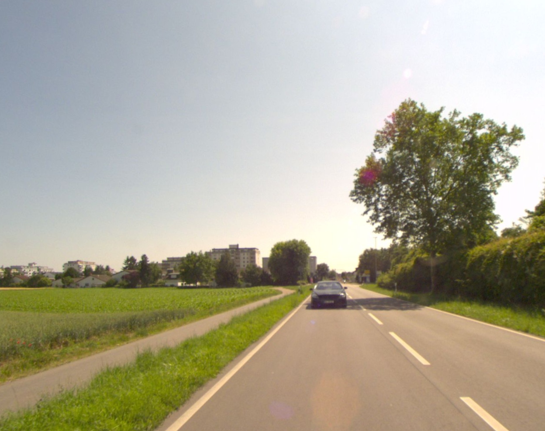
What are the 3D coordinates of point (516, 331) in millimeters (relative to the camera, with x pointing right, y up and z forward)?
(6906, -3190, 9981)

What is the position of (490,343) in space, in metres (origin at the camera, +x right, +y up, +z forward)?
(5.36, -3.06, 8.70)

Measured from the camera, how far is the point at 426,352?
787cm

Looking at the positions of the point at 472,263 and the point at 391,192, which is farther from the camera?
the point at 391,192

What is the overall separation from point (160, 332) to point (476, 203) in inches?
787

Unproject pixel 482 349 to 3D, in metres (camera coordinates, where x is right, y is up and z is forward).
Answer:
(4.73, -2.93, 7.98)

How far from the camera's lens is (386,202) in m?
31.2

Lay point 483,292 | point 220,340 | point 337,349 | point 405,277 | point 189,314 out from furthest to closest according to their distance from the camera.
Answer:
point 405,277, point 189,314, point 483,292, point 220,340, point 337,349

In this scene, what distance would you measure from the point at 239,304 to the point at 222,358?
27459 millimetres

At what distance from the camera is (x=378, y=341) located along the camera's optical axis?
9.61 metres

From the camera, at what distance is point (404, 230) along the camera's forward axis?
97.8 ft

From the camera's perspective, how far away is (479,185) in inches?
958

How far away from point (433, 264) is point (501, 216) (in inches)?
266

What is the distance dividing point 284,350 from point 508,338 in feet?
19.4

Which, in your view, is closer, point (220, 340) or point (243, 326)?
point (220, 340)

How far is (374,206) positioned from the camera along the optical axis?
103ft

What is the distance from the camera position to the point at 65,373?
10646 mm

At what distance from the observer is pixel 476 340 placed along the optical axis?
921cm

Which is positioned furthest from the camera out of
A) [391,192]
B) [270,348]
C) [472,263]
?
[391,192]

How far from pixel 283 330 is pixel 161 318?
394 inches

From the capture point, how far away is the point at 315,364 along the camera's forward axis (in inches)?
289

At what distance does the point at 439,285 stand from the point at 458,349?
2640 cm
